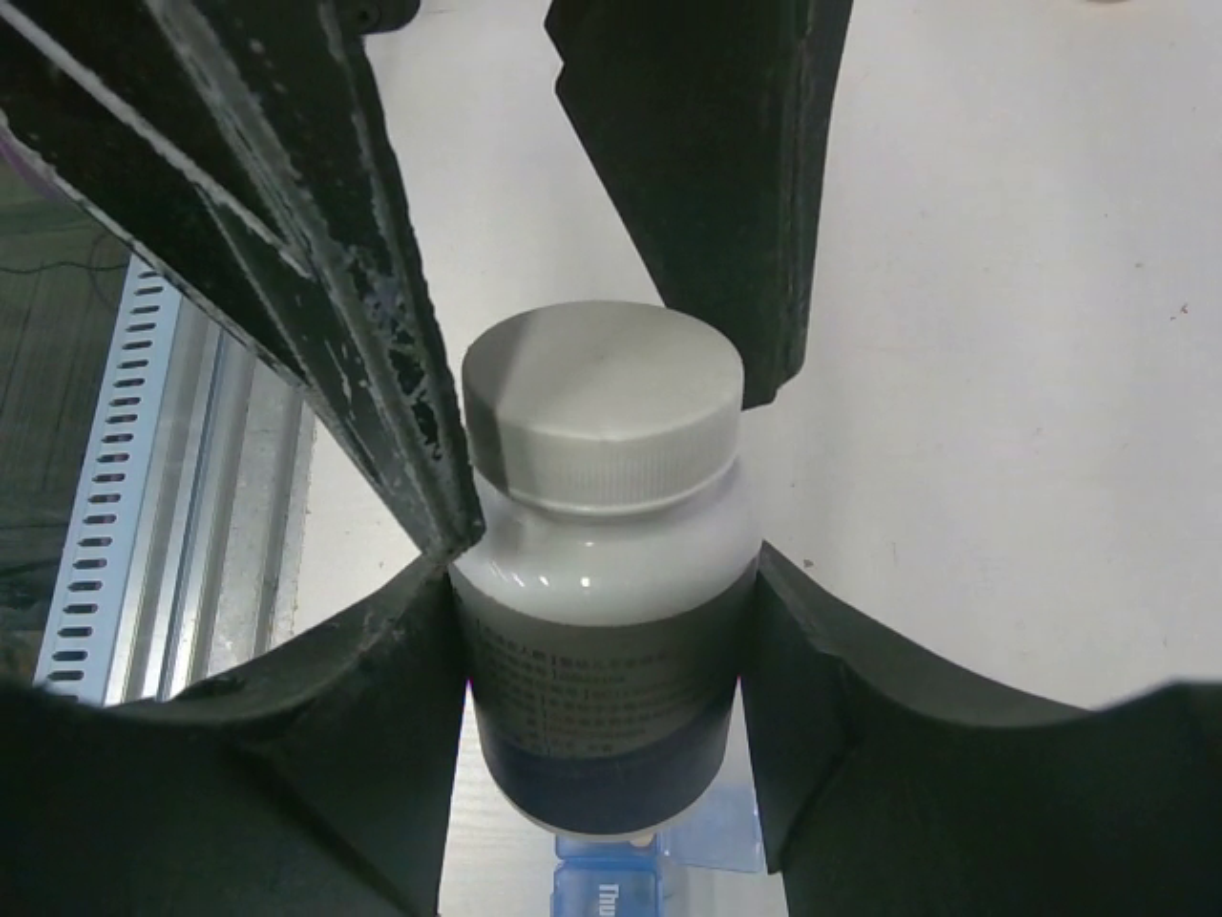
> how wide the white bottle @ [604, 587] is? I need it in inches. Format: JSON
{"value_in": 1.7}
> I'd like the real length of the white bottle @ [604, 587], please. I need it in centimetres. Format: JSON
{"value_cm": 9.1}
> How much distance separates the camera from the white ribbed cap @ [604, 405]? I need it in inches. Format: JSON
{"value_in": 3.7}
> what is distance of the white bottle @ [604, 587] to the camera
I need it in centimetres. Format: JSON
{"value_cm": 9.8}
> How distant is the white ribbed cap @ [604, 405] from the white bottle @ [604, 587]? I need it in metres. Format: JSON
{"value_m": 0.024}
